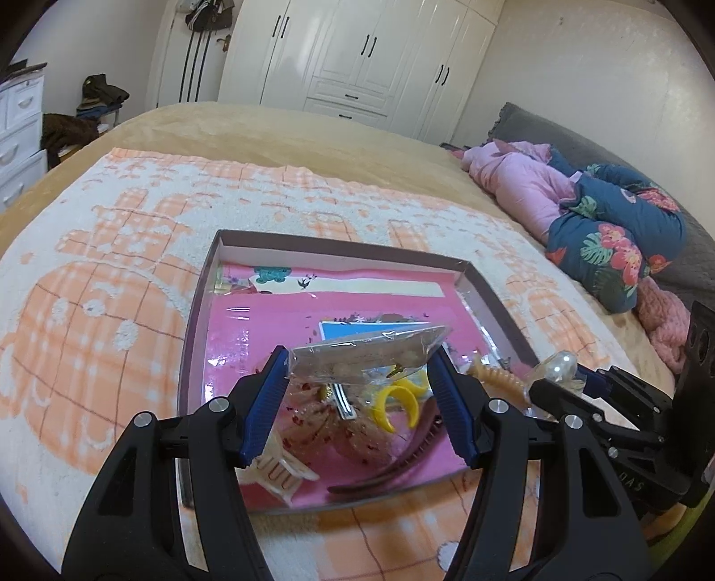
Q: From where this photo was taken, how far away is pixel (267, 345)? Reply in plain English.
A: The camera is separated from pixel (267, 345) by 20.2 cm.
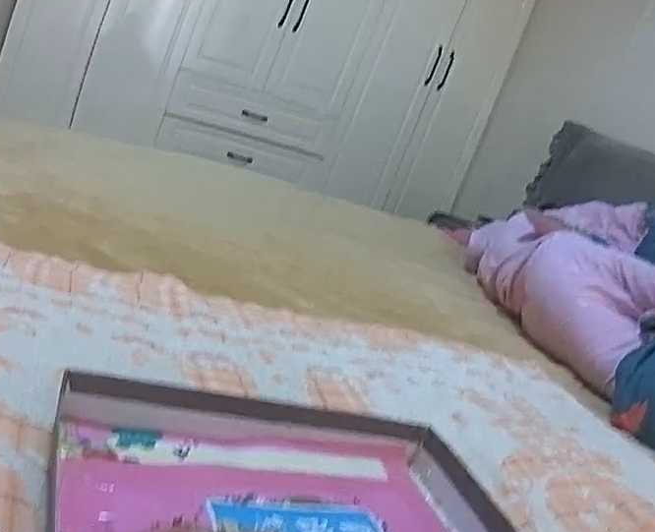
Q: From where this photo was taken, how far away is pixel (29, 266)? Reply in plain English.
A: The camera is separated from pixel (29, 266) by 59.4 cm.
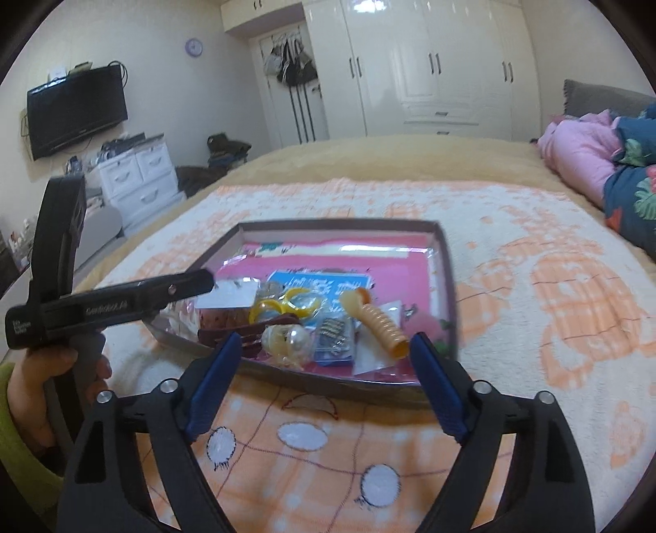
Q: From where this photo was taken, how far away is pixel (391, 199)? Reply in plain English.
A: The camera is separated from pixel (391, 199) by 44.0 cm.
